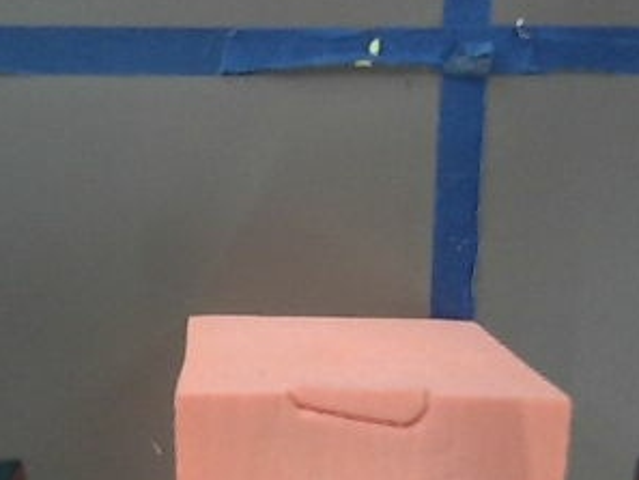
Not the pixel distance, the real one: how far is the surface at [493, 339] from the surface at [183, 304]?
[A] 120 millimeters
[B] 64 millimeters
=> B
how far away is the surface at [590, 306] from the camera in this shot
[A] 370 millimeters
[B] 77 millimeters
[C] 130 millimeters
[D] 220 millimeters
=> D
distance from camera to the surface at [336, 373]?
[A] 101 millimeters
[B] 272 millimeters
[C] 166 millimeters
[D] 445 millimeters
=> C
